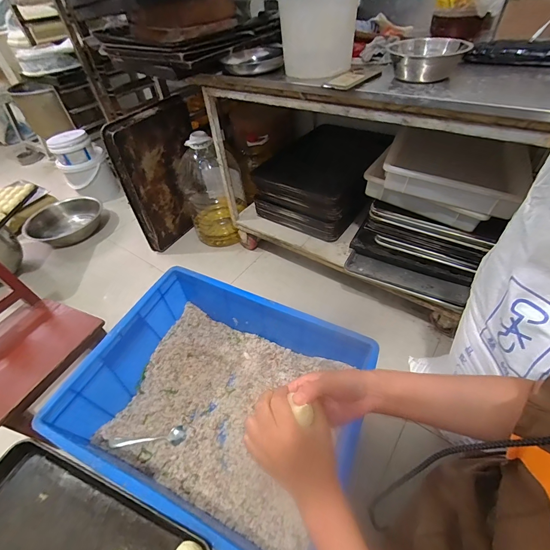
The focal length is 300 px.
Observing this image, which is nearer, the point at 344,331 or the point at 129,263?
the point at 344,331

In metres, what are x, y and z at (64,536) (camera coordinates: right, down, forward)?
(-0.305, 0.379, 0.449)

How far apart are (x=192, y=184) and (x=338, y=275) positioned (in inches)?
28.20

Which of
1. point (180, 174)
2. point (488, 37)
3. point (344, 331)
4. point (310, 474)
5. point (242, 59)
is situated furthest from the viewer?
point (180, 174)

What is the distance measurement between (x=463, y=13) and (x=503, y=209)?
1.941ft

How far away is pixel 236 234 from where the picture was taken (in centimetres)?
142.9

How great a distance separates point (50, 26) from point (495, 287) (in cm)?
210.8

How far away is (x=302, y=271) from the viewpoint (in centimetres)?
130.5

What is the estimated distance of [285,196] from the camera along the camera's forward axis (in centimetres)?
118.1

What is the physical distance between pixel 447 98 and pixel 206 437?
0.87 metres

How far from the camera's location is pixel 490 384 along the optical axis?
14.92 inches

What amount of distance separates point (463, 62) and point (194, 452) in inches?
43.20

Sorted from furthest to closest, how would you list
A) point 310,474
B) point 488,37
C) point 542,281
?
1. point 488,37
2. point 542,281
3. point 310,474

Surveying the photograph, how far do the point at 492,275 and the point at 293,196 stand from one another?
0.75 meters

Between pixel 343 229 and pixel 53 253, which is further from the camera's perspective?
pixel 53 253

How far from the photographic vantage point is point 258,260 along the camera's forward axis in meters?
1.37

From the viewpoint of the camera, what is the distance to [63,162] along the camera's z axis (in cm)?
160.4

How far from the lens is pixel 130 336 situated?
650 millimetres

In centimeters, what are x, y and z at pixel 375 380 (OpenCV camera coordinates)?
(12.8, 13.5, 38.5)

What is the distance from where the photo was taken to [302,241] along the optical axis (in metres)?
1.20

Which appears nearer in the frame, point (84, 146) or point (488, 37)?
point (488, 37)

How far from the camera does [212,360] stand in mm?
795

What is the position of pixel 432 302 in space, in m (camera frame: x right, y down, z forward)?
(0.491, 0.085, 0.936)
